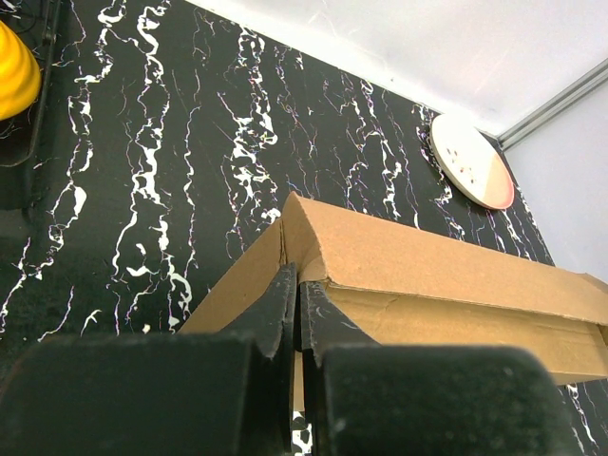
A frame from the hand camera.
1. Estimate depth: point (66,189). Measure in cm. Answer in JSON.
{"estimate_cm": 30.0}
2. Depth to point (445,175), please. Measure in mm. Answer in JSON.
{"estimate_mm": 625}
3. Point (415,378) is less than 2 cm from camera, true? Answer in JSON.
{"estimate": false}
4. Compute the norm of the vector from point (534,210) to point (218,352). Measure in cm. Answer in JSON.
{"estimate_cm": 85.2}
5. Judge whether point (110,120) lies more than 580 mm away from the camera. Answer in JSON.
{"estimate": false}
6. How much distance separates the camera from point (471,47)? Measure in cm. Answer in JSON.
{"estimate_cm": 64.4}
